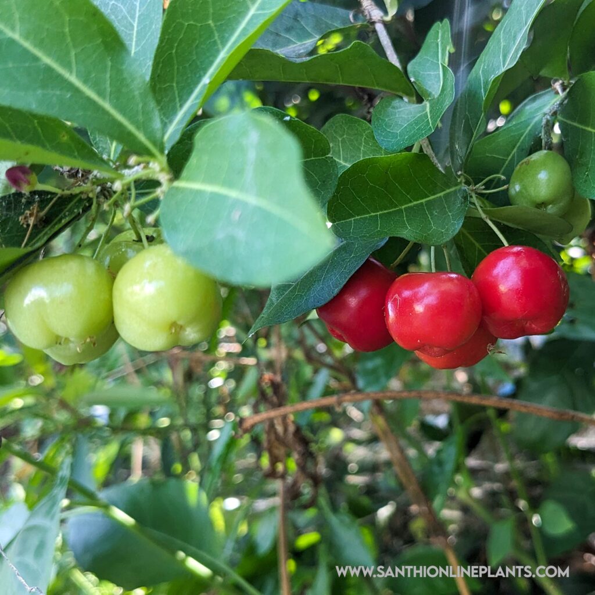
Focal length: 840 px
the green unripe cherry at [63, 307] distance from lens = 6.7 in
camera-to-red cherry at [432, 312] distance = 7.0 in
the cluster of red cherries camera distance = 7.0 in
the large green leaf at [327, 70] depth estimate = 8.0 in
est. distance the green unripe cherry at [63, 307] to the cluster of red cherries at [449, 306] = 3.1 in
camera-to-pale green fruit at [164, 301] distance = 6.4 in
